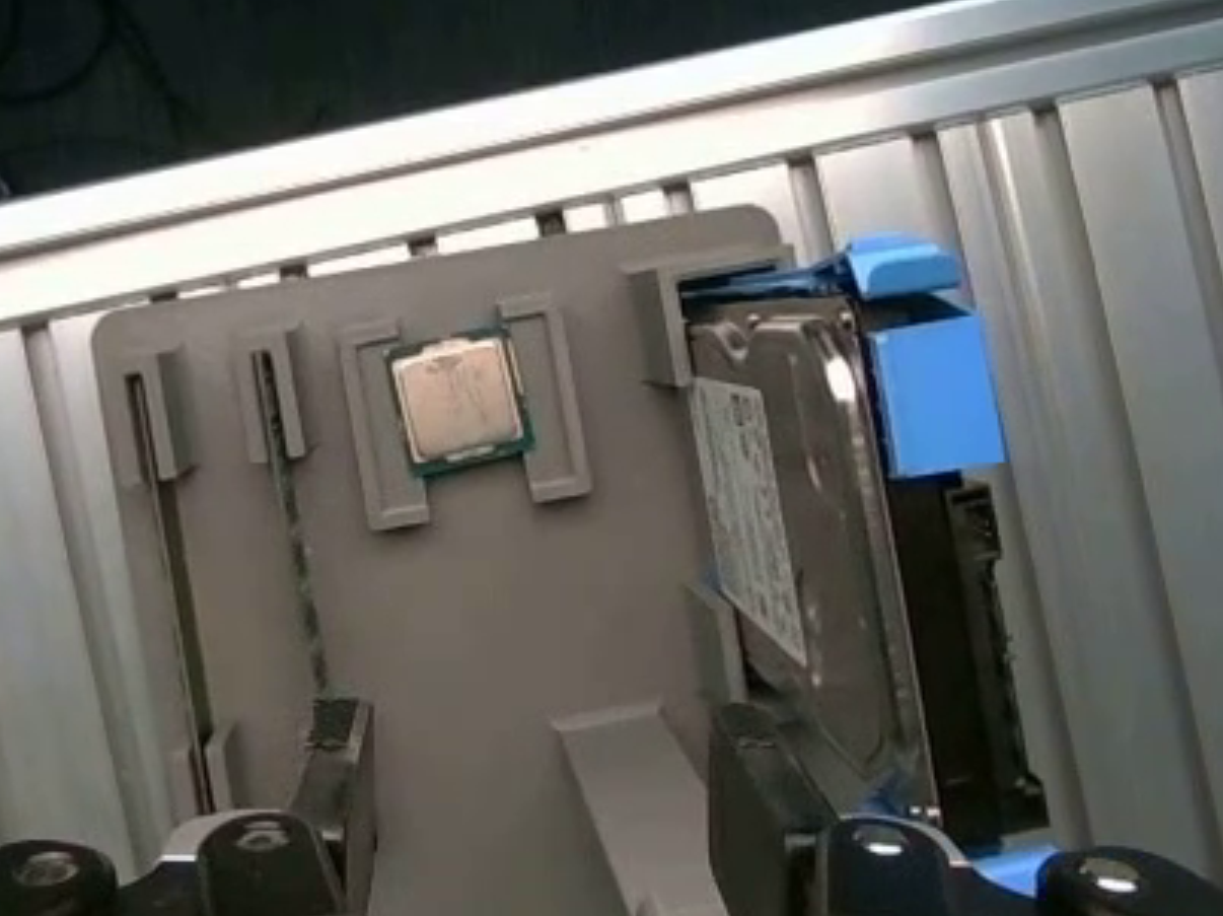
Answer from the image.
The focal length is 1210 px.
Q1. What depth would a depth sensor at the camera report for the processor chip near (457,406)? Tell me briefly.
A1. Approximately 13.6 in.

Q2. Width across the processor chip near (457,406), please. Tell me briefly.
A2. Something like 1.3 in.

Q3. Checking: how far is the grey holder near (494,667) from my camera right now? Tell me briefly.
A3. 13.9 in or so.

